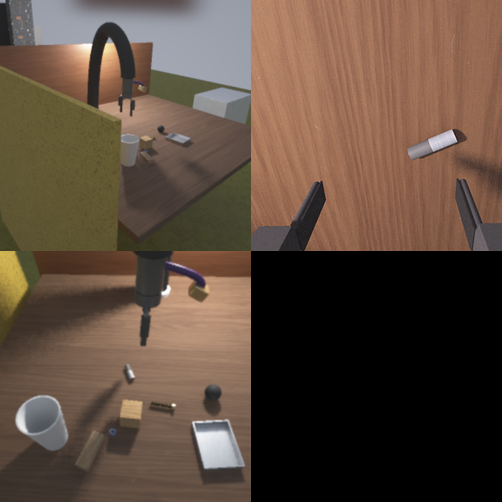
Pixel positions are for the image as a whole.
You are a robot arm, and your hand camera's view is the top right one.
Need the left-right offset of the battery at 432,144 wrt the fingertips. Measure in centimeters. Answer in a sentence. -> The left-right offset of the battery at 432,144 with respect to the end effector is 3.7 centimeters right.
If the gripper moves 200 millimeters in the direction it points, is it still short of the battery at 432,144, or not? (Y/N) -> N.
